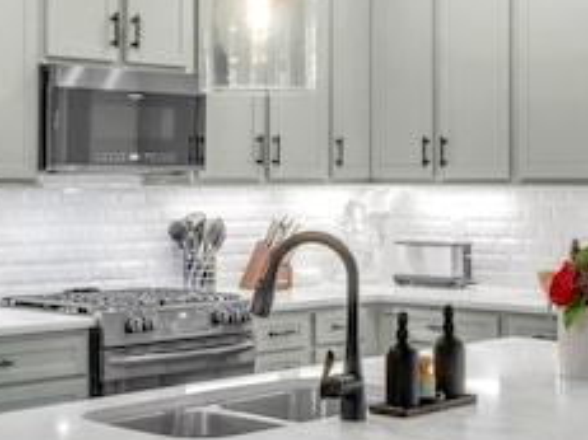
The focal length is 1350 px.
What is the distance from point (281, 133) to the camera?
19.9 feet

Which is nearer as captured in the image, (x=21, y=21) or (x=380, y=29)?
(x=21, y=21)

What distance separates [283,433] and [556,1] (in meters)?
3.38

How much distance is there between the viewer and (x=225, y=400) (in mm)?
3227

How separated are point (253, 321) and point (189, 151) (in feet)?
2.47

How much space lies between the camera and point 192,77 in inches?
219

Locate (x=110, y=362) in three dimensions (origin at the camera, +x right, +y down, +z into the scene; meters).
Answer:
(-0.65, 0.50, 4.80)

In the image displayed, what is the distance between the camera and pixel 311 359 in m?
5.82

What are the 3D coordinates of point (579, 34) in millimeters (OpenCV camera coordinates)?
(1183, -771, 5595)

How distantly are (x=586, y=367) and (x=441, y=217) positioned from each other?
3153 mm

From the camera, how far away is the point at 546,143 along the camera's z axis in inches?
224

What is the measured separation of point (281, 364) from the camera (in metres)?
5.73

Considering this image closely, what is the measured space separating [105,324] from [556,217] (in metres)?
2.32

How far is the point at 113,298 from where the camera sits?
202 inches

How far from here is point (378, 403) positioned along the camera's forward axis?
3126 millimetres

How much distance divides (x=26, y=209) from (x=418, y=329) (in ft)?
5.74

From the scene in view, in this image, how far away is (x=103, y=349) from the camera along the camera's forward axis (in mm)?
4792

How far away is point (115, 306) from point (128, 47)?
1072 millimetres

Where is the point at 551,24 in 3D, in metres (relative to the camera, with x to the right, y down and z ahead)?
(1.08, -0.83, 5.68)

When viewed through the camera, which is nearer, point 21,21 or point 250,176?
point 21,21
